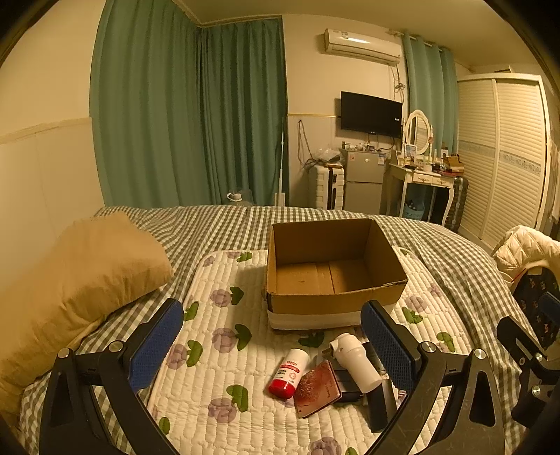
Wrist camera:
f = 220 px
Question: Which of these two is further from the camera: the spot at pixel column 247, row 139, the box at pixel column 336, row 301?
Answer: spot at pixel column 247, row 139

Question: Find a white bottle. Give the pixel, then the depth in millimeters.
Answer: column 355, row 362, 246 mm

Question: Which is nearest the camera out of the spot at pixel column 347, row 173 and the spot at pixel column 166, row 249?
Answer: spot at pixel column 166, row 249

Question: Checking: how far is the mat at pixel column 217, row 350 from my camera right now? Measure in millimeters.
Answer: 300

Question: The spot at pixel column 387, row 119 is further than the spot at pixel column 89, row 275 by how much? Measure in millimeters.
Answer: 1609

